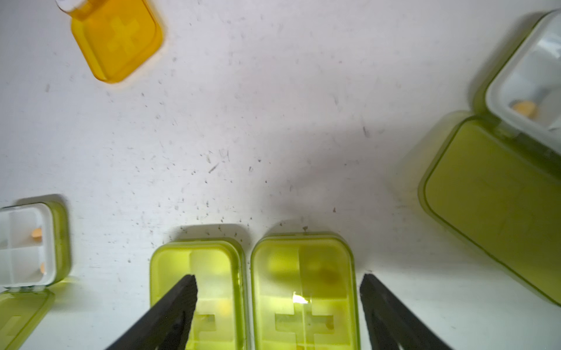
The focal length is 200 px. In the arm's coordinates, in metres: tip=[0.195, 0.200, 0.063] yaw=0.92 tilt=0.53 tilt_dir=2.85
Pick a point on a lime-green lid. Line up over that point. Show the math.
Lime-green lid: pixel (302, 267)
Spot straight below the gripper: (291, 255)
Offset right in the image ≈ 0.008 m
Offset up in the image ≈ -0.007 m
Image right, in the arm's axes = (cos(yaw), sin(yaw)) = (cos(0.92), sin(0.92)) = (0.606, 0.796)
Image up, in the arm's axes = (-sin(yaw), cos(yaw)) = (-0.796, 0.606)
Move = offset right × image right + offset up × image up = 0.008 × (0.606, 0.796) + (-0.007) × (-0.796, 0.606) = (0.010, 0.002) m
New position = tip + move = (0.195, 0.200) + (0.010, 0.002) = (0.205, 0.202) m
Length of the move = √(0.010² + 0.002²) = 0.010 m
Lined up to begin with (within 0.02 m)? 0.010 < 0.02, so yes
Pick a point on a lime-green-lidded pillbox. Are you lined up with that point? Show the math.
Lime-green-lidded pillbox: pixel (45, 263)
Spot straight below the gripper: (291, 255)
Offset right in the image ≈ -0.212 m
Offset up in the image ≈ -0.022 m
Image right, in the arm's axes = (cos(yaw), sin(yaw)) = (cos(0.92), sin(0.92)) = (0.606, 0.796)
Image up, in the arm's axes = (-sin(yaw), cos(yaw)) = (-0.796, 0.606)
Move = offset right × image right + offset up × image up = -0.212 × (0.606, 0.796) + (-0.022) × (-0.796, 0.606) = (-0.111, -0.182) m
New position = tip + move = (0.195, 0.200) + (-0.111, -0.182) = (0.084, 0.018) m
Length of the move = √((-0.111)² + (-0.182)²) = 0.213 m
Lined up (within 0.02 m)? 0.213 ≥ 0.02, so no
